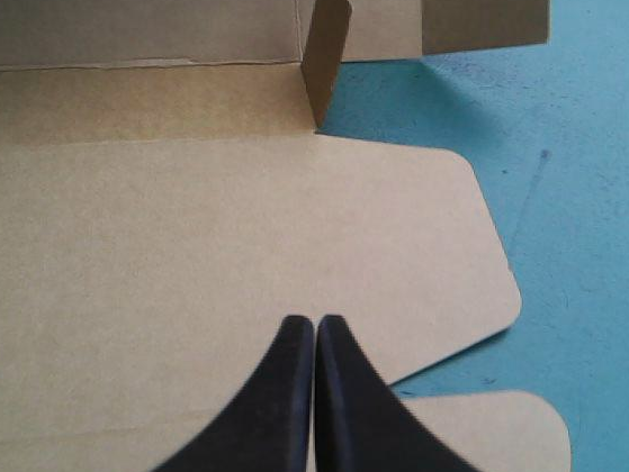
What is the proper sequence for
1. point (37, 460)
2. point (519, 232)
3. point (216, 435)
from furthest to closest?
1. point (519, 232)
2. point (37, 460)
3. point (216, 435)

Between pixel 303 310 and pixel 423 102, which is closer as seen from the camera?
pixel 303 310

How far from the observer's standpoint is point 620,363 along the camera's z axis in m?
0.302

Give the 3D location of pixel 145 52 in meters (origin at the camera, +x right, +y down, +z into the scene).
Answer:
(-0.131, -0.143, 0.425)

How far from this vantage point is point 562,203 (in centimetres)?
36.8

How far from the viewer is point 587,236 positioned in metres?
0.353

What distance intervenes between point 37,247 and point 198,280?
0.312 feet

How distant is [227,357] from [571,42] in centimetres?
40.6

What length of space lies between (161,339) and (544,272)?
22.1 centimetres

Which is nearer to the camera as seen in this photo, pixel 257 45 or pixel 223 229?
pixel 223 229

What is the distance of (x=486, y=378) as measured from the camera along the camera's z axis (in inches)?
11.46

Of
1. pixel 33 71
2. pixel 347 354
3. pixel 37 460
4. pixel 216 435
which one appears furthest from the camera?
pixel 33 71

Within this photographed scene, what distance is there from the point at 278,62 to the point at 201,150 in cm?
11.4

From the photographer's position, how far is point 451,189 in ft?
1.213

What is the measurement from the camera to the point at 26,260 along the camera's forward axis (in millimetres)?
313

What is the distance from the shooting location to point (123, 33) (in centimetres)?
41.9

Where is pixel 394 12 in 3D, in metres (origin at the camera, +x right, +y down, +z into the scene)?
(0.064, -0.179, 0.440)

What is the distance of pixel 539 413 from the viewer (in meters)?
0.282

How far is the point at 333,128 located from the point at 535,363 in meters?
0.203

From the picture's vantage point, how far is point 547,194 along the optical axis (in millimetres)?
372

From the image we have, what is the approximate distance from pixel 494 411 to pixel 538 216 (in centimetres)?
13.8

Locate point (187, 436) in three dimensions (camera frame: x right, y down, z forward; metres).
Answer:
(-0.059, 0.092, 0.262)

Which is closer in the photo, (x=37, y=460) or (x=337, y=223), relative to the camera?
(x=37, y=460)
